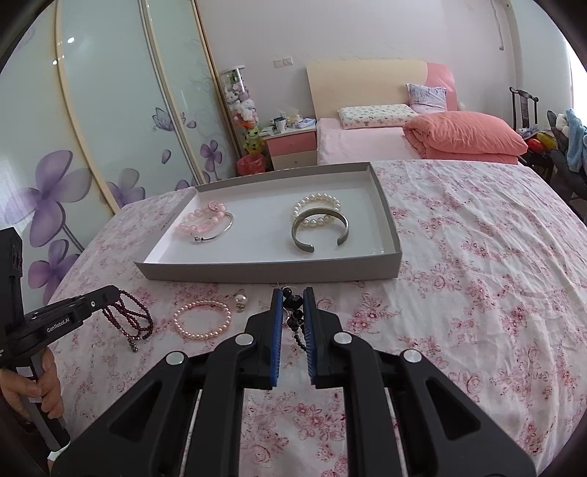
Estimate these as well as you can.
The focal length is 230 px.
What depth would a depth sensor at the camera report for the spot at pixel (283, 338)? 0.182 meters.
In this image, which is closer: the spot at pixel (408, 182) or the spot at pixel (349, 418)? The spot at pixel (349, 418).
How do the spot at pixel (268, 270) and the spot at pixel (469, 169) compare, which is closer to the camera? The spot at pixel (268, 270).
What's the z-distance of the spot at pixel (465, 318) from the camera? 0.148 meters.
